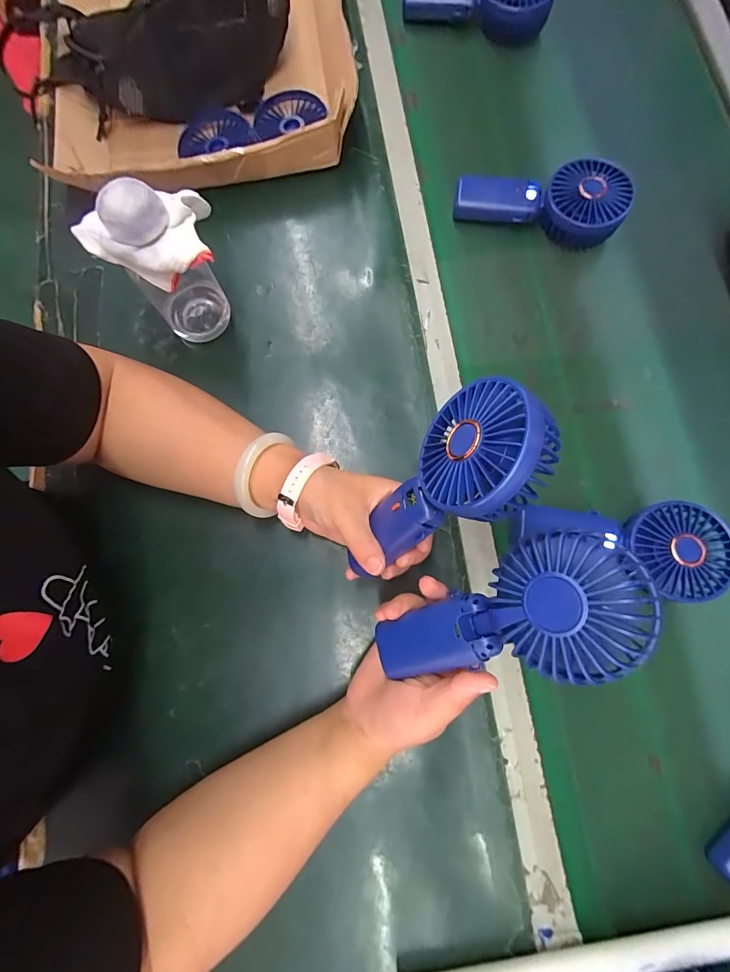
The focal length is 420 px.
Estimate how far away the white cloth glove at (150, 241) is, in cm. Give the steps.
Edge pixels: (95, 200), (213, 260)
Physical span ≈ 10.2 cm
Span in pixels = √((213 - 95)² + (260 - 200)²) = 132 px
Depth = focal length · physical span / span in pixels = 420 · 10.2 / 132 = 32.5 cm
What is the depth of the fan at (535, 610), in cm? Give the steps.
Edge pixels: (377, 624), (660, 633)
Physical span ≈ 17.8 cm
Span in pixels = √((660 - 377)² + (633 - 624)²) = 283 px
Depth = focal length · physical span / span in pixels = 420 · 17.8 / 283 = 26.4 cm
